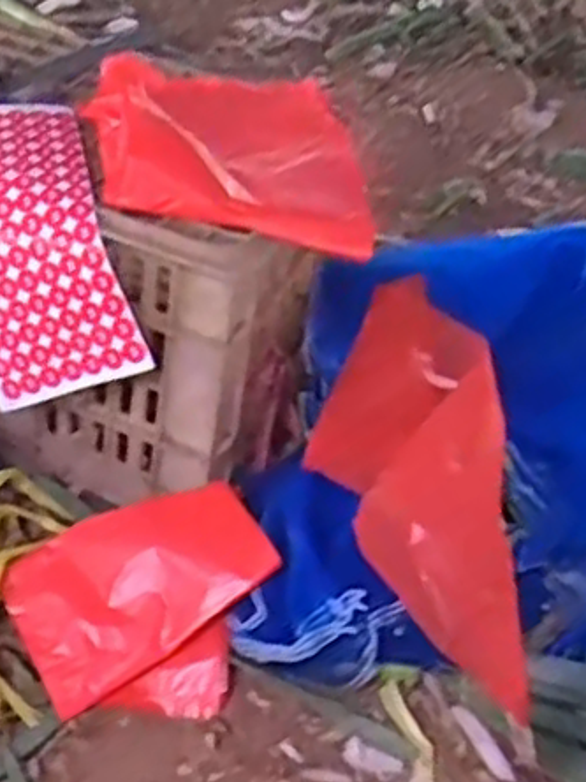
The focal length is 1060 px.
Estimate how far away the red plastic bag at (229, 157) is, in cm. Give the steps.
Edge pixels: (80, 113), (363, 174)
Physical size ≈ 25.8 cm
Size in the image = √((363 - 80)² + (174 - 113)²) = 289 px
Distance = focal length · physical size / size in the image = 1060 · 25.8 / 289 = 94.6 cm
